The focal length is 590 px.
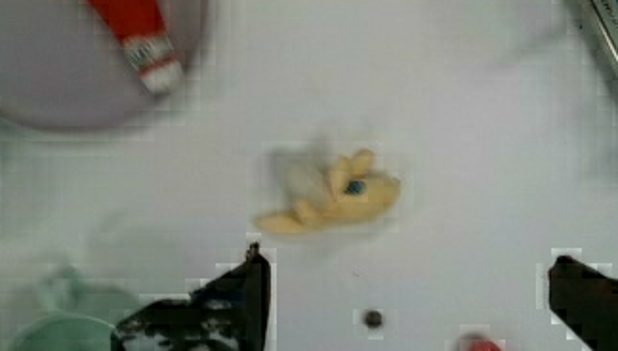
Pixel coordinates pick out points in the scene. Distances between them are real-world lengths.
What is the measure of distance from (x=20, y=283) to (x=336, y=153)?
303mm

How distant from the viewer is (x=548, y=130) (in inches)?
21.29

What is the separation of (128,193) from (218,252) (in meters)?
0.095

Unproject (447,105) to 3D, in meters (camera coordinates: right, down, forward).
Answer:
(0.126, -0.063, 0.539)

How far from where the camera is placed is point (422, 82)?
1.770ft

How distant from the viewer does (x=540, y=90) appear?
54.3 centimetres

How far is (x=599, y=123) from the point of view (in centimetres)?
54.3

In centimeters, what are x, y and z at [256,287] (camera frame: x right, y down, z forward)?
(-1.2, 2.5, 13.4)

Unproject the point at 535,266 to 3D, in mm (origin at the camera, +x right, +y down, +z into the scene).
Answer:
(200, 80, 529)

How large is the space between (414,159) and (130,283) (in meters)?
0.275

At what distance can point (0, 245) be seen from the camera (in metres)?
0.517

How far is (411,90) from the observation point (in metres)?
0.539

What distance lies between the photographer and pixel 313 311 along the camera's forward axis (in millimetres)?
524

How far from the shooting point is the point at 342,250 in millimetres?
528

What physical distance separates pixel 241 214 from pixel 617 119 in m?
0.351

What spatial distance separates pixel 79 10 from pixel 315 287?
30.9 cm

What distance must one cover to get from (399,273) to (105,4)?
336 millimetres

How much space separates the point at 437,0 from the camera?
54.7cm
